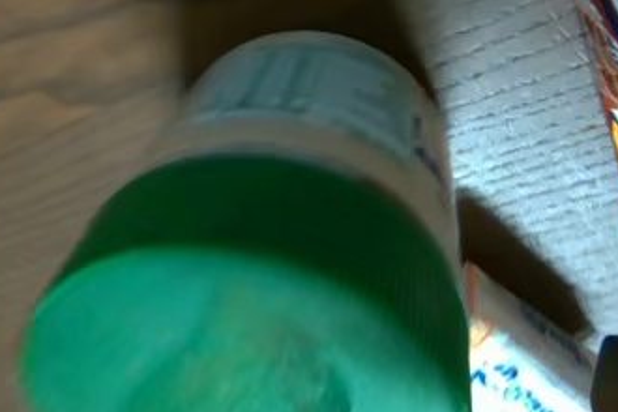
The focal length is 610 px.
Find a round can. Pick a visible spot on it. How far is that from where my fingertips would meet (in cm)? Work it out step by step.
Where the fingertips would meet: at (268, 405), depth ≈ 9.5 cm
Round can: at (244, 360), depth ≈ 7.9 cm
Forward = object depth - fingertip depth = 7.9 - 9.5 = -1.6 cm
Right of the fingertips ≈ -0.3 cm
Down from the fingertips ≈ -1.2 cm
Distance = √(forward² + right² + down²) = √((-1.6)² + (-0.3)² + (-1.2)²) = 2.0 cm
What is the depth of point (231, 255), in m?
0.071
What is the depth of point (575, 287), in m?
0.162
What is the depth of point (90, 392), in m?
0.087
